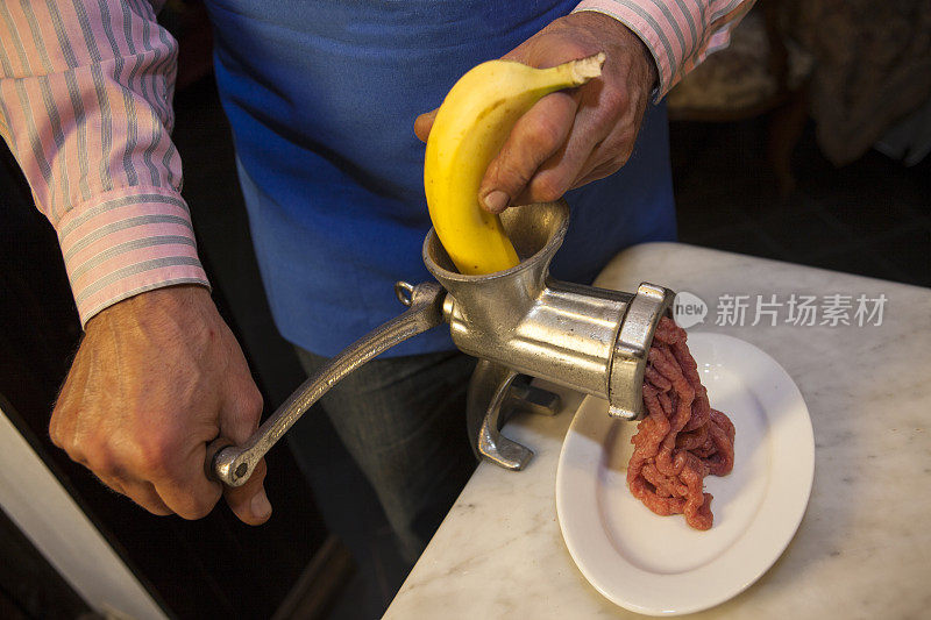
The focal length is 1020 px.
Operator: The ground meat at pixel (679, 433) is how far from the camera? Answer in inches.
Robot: 29.0 in.
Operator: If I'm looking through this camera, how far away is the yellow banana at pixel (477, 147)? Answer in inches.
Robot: 25.0 in.
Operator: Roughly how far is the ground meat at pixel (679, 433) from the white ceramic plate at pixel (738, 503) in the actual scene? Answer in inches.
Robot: 2.5 in.
